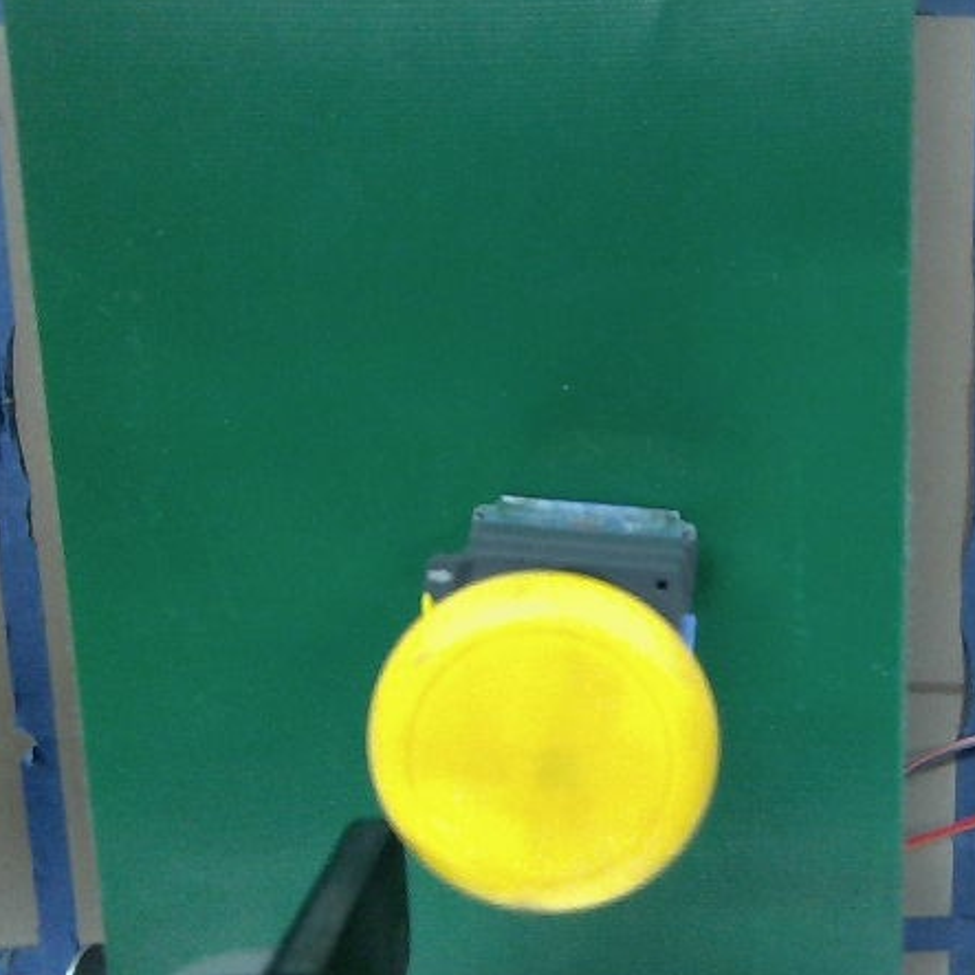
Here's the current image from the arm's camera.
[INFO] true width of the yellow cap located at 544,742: 4.7 centimetres
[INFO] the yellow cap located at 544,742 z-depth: 13.4 centimetres
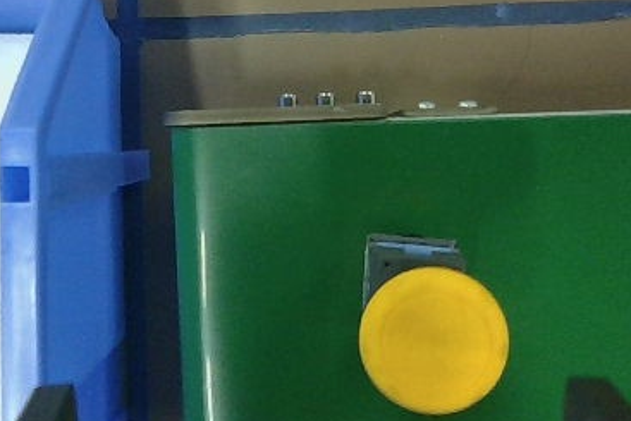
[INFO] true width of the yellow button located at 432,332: 4.8 centimetres
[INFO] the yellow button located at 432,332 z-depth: 26.0 centimetres
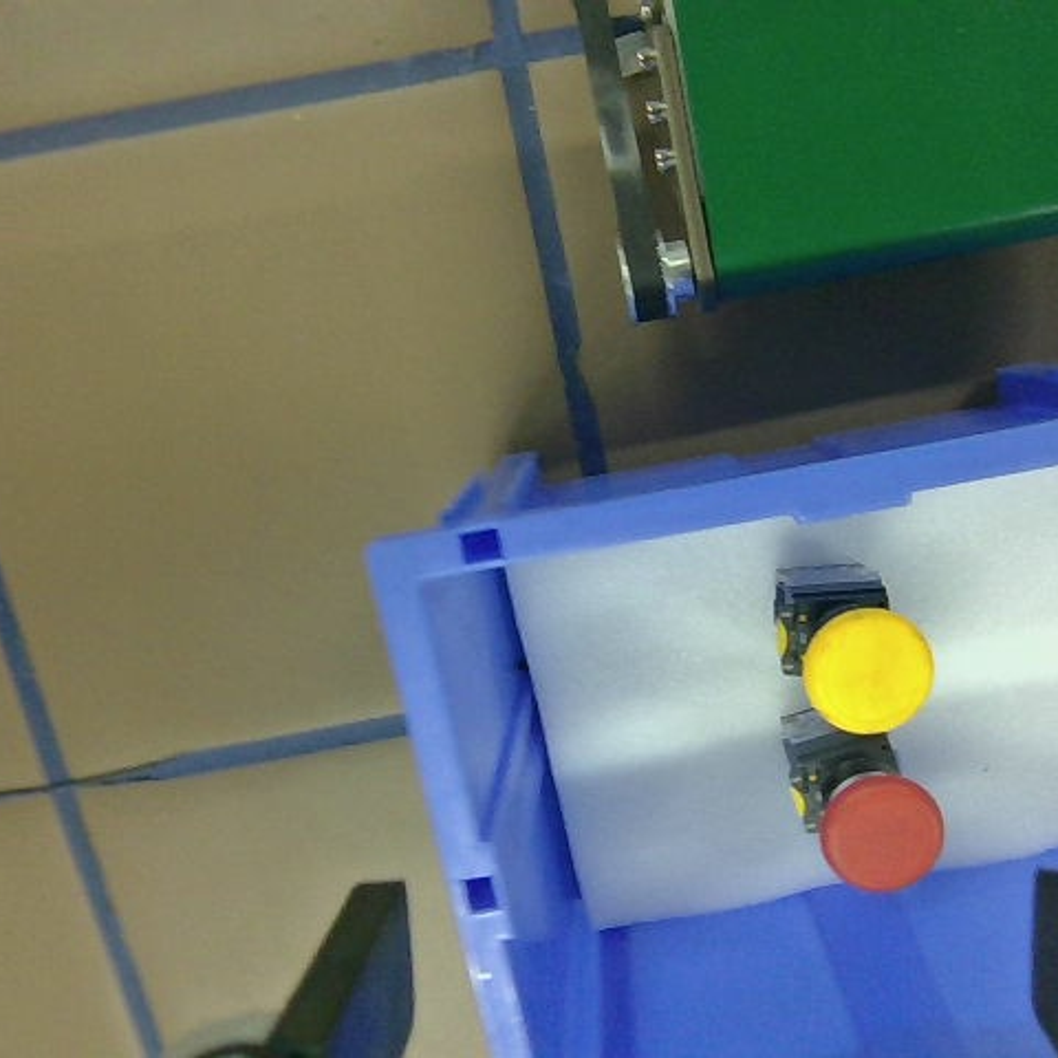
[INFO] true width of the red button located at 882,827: 3.7 centimetres
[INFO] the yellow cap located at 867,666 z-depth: 29.8 centimetres
